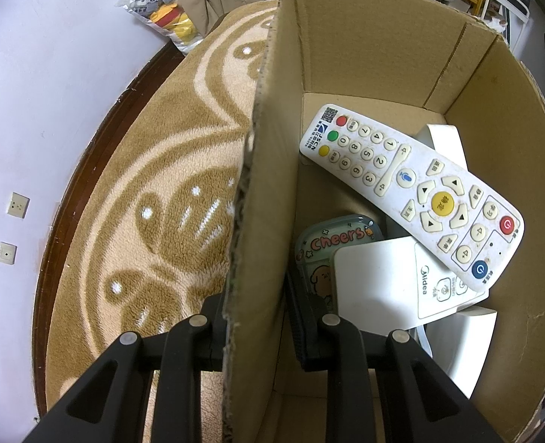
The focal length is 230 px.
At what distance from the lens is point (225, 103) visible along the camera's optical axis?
198 mm

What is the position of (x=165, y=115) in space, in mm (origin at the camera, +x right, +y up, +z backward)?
(-114, 114, -210)

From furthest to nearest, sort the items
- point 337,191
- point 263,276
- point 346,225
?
point 337,191 → point 346,225 → point 263,276

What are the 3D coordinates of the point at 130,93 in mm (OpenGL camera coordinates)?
(-608, 552, -747)

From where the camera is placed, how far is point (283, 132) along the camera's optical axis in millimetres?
81

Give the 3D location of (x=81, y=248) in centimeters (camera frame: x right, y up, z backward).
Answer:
(-20.4, -3.1, -18.4)

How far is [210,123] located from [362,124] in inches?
5.37

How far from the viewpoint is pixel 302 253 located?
122 millimetres

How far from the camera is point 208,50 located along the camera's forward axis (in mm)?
235

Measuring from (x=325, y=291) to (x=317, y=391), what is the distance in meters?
0.08

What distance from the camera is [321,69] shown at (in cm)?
13.9

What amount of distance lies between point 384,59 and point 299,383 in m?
0.22

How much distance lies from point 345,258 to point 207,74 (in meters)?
0.24

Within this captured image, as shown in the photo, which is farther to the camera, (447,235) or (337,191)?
(337,191)

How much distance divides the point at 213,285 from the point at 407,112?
20.6cm

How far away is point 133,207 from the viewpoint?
0.604 feet

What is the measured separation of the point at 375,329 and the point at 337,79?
167 millimetres

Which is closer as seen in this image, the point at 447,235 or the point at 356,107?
the point at 447,235

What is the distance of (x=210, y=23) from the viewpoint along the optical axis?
62.3 centimetres

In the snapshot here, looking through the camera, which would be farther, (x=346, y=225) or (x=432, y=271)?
(x=346, y=225)

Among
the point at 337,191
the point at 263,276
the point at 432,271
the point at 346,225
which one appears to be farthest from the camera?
the point at 337,191

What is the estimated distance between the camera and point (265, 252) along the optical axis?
0.223ft

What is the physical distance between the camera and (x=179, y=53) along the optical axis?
2.732ft
